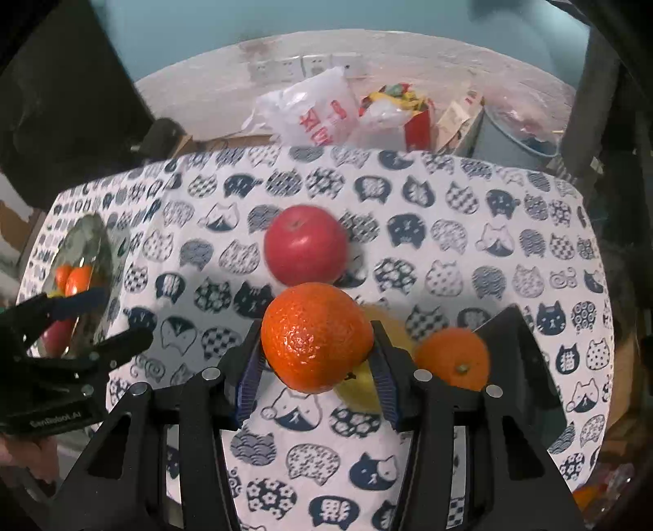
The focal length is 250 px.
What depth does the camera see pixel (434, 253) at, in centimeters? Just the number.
22.4
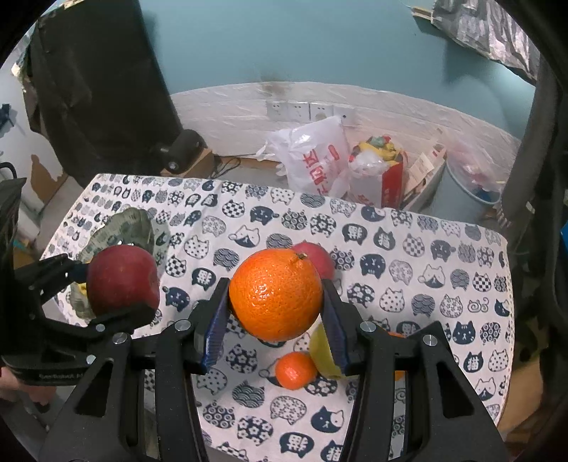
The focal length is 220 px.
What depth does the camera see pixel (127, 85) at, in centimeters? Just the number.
59.7
